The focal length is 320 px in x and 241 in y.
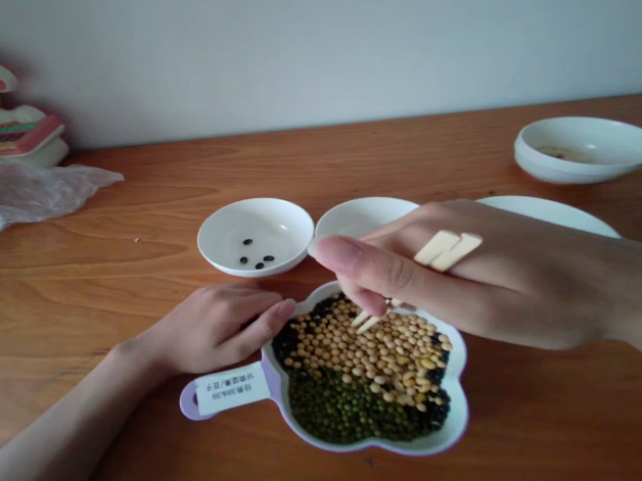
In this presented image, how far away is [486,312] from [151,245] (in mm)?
359

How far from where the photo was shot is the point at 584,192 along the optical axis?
41.6 centimetres

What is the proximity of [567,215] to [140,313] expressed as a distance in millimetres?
407

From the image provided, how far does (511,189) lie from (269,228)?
1.008 ft

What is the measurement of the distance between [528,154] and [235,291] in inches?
14.82

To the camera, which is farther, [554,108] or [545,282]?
[554,108]

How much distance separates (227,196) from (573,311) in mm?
378

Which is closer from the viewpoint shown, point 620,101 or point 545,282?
point 545,282

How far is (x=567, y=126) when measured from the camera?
40.8 cm

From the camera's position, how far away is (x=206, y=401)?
0.742 ft

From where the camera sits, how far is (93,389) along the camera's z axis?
0.218 meters

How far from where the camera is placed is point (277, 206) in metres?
0.314

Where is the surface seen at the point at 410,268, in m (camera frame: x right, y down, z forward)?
(0.031, 0.013, 0.126)

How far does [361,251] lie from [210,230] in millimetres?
214

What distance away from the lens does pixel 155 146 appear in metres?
0.533

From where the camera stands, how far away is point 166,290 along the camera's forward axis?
32.6 centimetres

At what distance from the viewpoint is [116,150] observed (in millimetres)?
512

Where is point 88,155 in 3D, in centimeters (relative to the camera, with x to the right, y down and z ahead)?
(-42.2, -20.3, 49.2)

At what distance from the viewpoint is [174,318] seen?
257 mm

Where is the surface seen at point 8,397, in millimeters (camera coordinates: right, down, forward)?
(-277, 186, 256)
